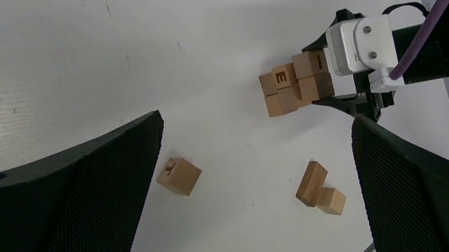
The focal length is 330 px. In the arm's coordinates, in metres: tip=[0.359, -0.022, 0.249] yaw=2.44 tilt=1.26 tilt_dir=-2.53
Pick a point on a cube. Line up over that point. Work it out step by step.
Cube: at (316, 87)
Where the gripper would land: (115, 148)
Offset right in the picture ≈ 0.195 m
Offset up in the picture ≈ 0.079 m
Picture right, in the arm's axes = (cos(yaw), sin(yaw)) = (cos(2.44), sin(2.44)) = (-0.764, 0.645)
Picture up, in the arm's axes = (-sin(yaw), cos(yaw)) = (-0.645, -0.764)
Move = offset right × picture right + offset up × picture up = 0.195 × (-0.764, 0.645) + 0.079 × (-0.645, -0.764) = (-0.200, 0.065) m
Goal = tip + move = (0.359, -0.022) + (-0.200, 0.065) = (0.159, 0.043) m
Distance to move = √((-0.200)² + 0.065²) = 0.210 m
Already lined up (within 0.02 m)? 0.210 ≥ 0.02, so no
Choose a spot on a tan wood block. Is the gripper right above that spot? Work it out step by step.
Tan wood block: at (309, 64)
Where the gripper would land: (115, 148)
Offset right in the picture ≈ 0.182 m
Offset up in the picture ≈ 0.107 m
Picture right, in the arm's axes = (cos(yaw), sin(yaw)) = (cos(2.44), sin(2.44)) = (-0.764, 0.645)
Picture up, in the arm's axes = (-sin(yaw), cos(yaw)) = (-0.645, -0.764)
Move = offset right × picture right + offset up × picture up = 0.182 × (-0.764, 0.645) + 0.107 × (-0.645, -0.764) = (-0.208, 0.036) m
Goal = tip + move = (0.359, -0.022) + (-0.208, 0.036) = (0.151, 0.014) m
Distance to move = √((-0.208)² + 0.036²) = 0.211 m
Lined up (within 0.02 m)? 0.211 ≥ 0.02, so no
